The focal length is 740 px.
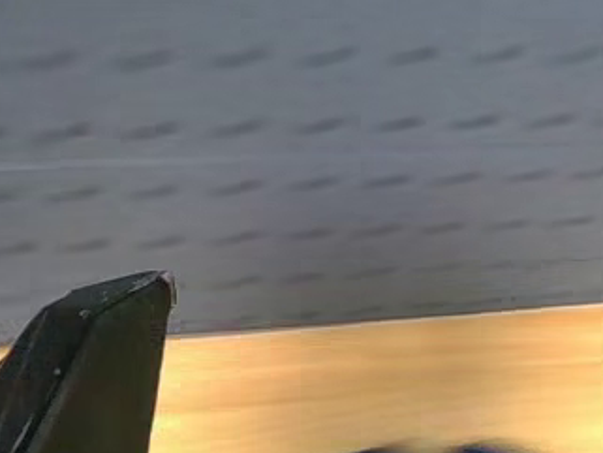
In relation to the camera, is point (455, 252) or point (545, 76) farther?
point (455, 252)

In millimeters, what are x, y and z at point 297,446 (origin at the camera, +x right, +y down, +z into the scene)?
(-1, 79, 268)

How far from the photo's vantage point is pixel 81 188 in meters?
0.229

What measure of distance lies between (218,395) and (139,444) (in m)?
0.194

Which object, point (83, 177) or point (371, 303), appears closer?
point (83, 177)

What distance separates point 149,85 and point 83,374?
0.456 feet

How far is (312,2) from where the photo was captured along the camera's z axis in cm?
18.8

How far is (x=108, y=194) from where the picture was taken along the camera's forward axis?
0.232 meters

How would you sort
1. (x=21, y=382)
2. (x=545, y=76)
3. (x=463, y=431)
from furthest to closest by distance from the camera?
(x=463, y=431)
(x=545, y=76)
(x=21, y=382)

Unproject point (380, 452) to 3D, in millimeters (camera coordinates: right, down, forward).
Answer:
(29, 81, 265)

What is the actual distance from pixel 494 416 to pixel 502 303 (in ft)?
0.159

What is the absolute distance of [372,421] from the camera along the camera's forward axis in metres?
0.274

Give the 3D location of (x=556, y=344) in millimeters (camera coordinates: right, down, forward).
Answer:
(105, 49, 296)

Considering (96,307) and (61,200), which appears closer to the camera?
(96,307)

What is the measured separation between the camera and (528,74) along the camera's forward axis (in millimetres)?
212

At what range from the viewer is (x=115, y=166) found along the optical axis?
0.734ft

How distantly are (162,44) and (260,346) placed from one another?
14.0cm

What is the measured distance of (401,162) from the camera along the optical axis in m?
0.234

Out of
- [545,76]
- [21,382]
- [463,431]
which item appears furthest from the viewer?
[463,431]

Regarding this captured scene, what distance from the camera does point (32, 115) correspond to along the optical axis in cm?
20.6

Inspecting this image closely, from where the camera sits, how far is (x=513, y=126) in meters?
0.228

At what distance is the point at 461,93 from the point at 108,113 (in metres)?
0.100

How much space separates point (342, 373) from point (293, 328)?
2.7cm
